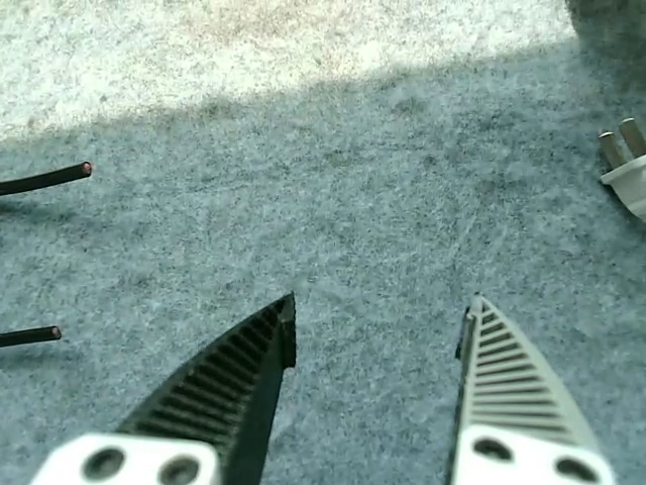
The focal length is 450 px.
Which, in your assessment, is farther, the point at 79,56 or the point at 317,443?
the point at 79,56

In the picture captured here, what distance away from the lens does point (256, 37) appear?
0.20 meters

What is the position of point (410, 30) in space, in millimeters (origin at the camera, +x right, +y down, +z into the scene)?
(39, -95, 205)

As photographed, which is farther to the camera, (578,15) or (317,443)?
(578,15)

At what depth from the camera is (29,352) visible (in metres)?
0.18

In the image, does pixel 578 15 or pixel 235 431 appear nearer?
pixel 235 431

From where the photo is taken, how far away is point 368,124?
0.20 m

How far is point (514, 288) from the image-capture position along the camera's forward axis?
0.18 meters

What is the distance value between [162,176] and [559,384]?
16.2cm

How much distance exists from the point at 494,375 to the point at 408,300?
8.2 centimetres

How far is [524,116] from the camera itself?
0.19m

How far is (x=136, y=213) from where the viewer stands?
0.19m

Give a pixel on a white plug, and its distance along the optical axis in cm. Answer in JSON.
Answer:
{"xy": [626, 167], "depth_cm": 17.1}

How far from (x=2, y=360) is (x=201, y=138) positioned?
11.6cm

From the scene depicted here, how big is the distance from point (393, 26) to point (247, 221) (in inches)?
4.32

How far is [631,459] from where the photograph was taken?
0.16m

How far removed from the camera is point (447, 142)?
0.630 ft

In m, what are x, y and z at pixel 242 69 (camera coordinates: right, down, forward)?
(-0.036, -0.077, 0.202)
